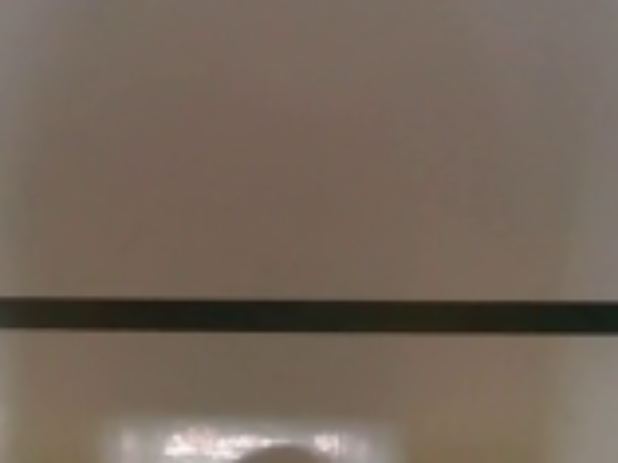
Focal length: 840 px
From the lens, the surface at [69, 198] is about 3.5 in away.
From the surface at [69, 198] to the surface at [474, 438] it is 2.2 in.
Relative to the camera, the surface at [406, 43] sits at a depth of 3.4 in.
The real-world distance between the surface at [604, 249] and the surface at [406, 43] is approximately 1.2 in.
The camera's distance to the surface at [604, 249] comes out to 3.7 in.
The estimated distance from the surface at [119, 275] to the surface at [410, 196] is 1.3 in.
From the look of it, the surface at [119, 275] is 3.6 in from the camera.
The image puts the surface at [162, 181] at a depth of 3.5 in.
